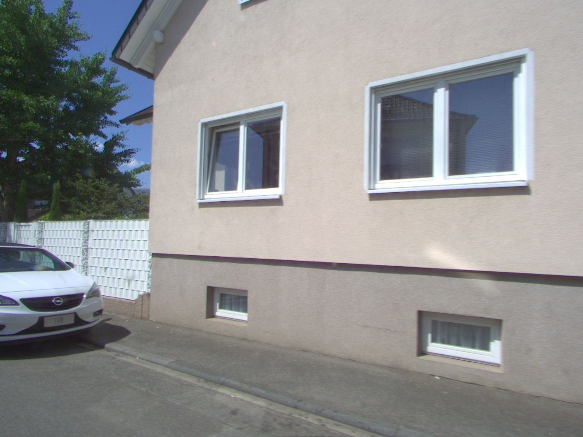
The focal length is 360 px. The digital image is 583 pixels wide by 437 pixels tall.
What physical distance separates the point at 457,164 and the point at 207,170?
13.6ft

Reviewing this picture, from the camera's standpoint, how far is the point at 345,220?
15.7 ft

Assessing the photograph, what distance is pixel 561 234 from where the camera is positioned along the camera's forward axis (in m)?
3.46

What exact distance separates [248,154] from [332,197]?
182 centimetres

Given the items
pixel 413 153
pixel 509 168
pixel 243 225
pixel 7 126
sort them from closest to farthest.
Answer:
pixel 509 168 < pixel 413 153 < pixel 243 225 < pixel 7 126

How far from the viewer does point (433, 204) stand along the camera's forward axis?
13.7 ft

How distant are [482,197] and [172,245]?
5.20 m

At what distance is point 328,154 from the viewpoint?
5.01 meters

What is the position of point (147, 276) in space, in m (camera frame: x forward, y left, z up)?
(7.40, 2.91, -1.14)

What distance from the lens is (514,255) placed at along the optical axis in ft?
12.1

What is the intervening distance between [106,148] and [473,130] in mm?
16076

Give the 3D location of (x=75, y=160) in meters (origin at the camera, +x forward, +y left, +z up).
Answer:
(12.95, 7.52, 1.95)

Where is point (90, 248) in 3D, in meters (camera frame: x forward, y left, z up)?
(8.59, 4.68, -0.69)

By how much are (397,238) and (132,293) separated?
579 centimetres

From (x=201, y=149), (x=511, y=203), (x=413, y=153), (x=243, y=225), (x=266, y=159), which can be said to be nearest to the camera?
(x=511, y=203)

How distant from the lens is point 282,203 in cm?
540

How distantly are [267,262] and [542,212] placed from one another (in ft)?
11.8

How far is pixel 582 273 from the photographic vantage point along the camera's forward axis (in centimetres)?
335

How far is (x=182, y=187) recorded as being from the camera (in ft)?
21.9

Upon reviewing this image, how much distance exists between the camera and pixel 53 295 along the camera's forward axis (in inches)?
205

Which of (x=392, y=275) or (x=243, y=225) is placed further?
(x=243, y=225)

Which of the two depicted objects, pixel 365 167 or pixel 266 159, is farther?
pixel 266 159

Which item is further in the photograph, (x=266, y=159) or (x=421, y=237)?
(x=266, y=159)
